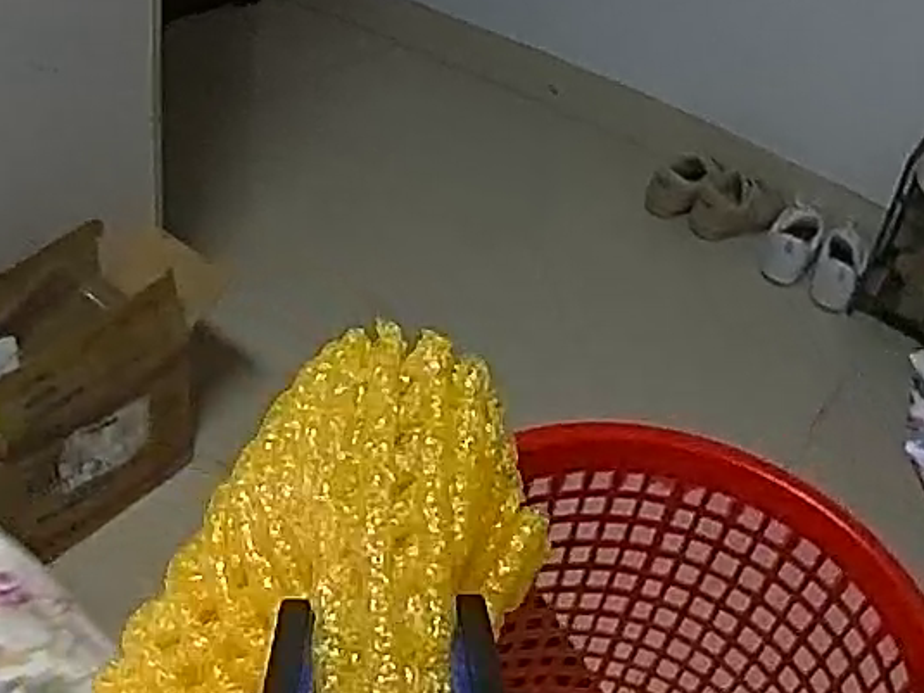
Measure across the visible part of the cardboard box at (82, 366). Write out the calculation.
Actual span ≈ 29.7 cm
Edge pixels: (14, 266), (160, 480)
Span in the image = √((160 - 14)² + (480 - 266)²) = 259 px
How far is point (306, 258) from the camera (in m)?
1.625
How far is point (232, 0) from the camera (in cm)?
239.5
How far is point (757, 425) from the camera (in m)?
1.419
